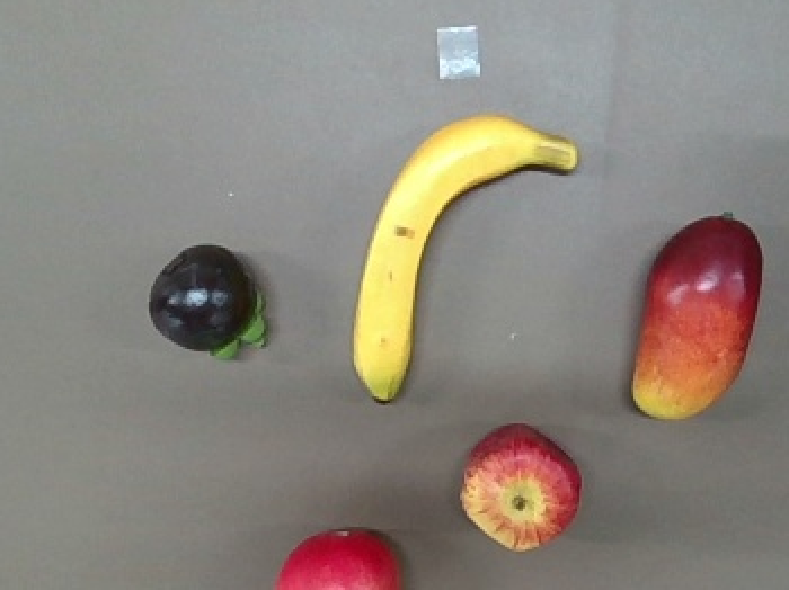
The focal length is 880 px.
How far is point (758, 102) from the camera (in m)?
0.514
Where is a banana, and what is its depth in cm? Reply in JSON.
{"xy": [483, 149], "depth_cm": 49.4}
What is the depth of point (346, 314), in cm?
54.7
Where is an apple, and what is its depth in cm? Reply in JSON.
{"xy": [524, 483], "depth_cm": 49.6}
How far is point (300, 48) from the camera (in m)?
0.521
